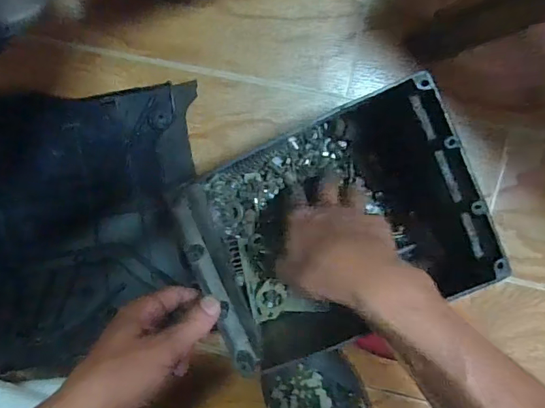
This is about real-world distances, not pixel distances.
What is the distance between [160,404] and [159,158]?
11.23 inches

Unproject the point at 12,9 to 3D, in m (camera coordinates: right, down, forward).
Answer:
(-0.148, -0.111, 0.238)

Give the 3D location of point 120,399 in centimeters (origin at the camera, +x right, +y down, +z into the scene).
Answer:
(-10.0, 12.9, 28.5)

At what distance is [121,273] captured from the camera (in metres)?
0.484

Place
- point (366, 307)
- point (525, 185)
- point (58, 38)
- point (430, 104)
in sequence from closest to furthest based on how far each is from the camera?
point (366, 307), point (430, 104), point (58, 38), point (525, 185)

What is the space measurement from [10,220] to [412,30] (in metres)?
0.480

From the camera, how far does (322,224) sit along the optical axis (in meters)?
0.365

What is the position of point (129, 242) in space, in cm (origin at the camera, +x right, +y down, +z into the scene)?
(-16.0, 4.3, 48.3)

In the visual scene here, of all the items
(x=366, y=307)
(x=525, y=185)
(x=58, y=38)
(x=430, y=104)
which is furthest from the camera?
(x=525, y=185)

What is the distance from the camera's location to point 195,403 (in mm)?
520

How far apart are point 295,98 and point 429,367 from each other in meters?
0.286

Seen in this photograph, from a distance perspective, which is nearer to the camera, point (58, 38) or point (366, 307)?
point (366, 307)

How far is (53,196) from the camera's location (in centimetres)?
48.0

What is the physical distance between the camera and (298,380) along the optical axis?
1.554 ft

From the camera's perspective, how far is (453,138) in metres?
0.352

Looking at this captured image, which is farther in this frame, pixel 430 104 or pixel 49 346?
pixel 49 346

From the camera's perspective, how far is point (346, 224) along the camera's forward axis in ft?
1.197

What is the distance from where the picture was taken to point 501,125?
497 mm

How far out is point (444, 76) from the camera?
0.485 meters

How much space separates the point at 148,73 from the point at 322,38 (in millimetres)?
184

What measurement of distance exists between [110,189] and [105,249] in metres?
0.067

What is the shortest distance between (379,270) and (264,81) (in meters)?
0.251

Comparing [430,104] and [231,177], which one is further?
[231,177]
